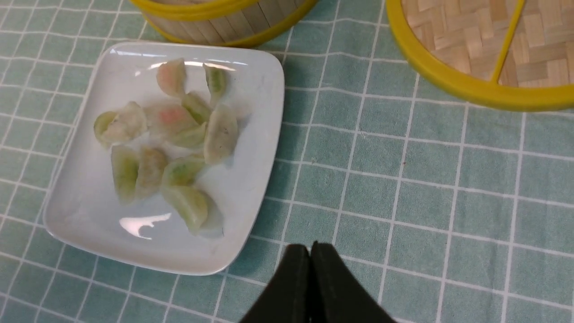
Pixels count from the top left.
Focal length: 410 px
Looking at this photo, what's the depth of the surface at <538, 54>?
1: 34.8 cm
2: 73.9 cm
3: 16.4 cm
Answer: 1: 34.8 cm
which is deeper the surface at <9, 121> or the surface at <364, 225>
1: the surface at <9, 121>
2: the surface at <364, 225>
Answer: 1: the surface at <9, 121>
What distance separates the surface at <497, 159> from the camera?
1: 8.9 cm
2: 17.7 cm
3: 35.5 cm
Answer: 3: 35.5 cm
